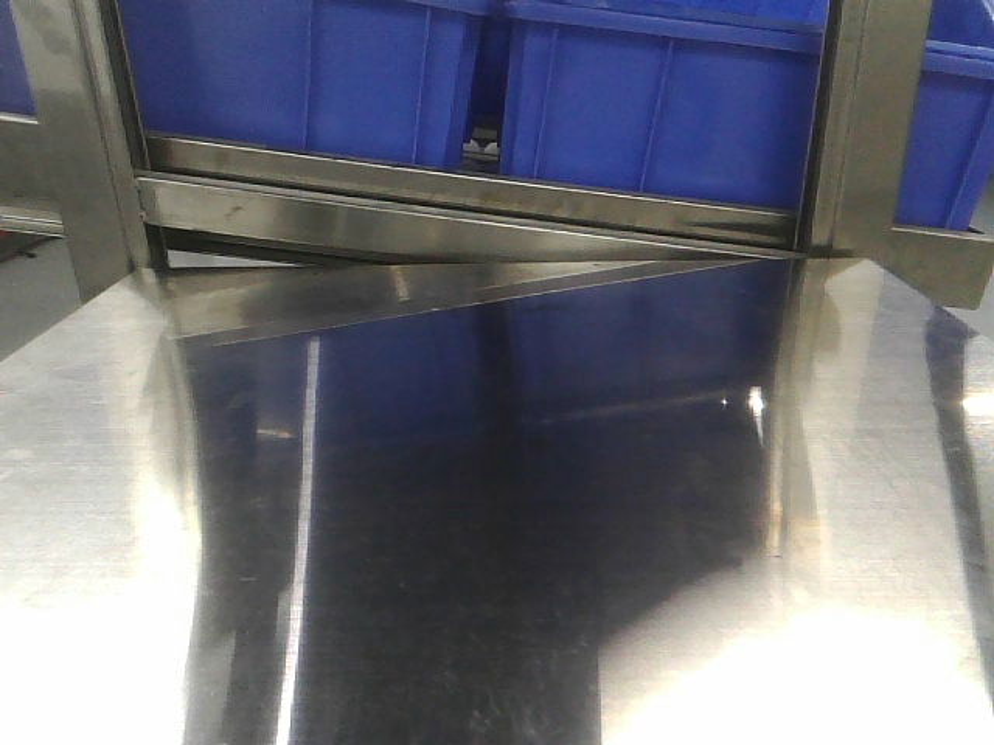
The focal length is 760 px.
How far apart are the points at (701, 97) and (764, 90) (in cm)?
5.5
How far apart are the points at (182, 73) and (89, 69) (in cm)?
10.1
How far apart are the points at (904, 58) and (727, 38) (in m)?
0.142
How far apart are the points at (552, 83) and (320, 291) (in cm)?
27.6
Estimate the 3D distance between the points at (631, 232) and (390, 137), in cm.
23.6
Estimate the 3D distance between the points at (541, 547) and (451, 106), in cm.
50.6
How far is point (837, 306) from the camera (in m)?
0.669
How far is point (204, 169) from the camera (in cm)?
67.3
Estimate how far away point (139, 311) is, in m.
0.670
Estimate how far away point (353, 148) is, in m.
0.706
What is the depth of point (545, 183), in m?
0.699
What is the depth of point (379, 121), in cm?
69.7
